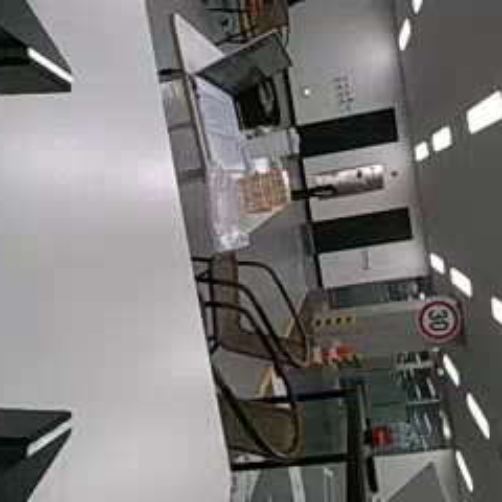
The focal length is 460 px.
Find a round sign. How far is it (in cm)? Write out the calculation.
Position in the image: (438, 314)
Opposite edges: (440, 298), (440, 341)
Size in pixels = 341 − 298 = 43 px
True size ≈ 47.3 cm
Distance = focal length × true size / size in pixels = 460 × 47.3 / 43 = 506.0 cm
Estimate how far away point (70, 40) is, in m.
0.44
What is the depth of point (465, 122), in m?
6.00
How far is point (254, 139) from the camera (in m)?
1.61
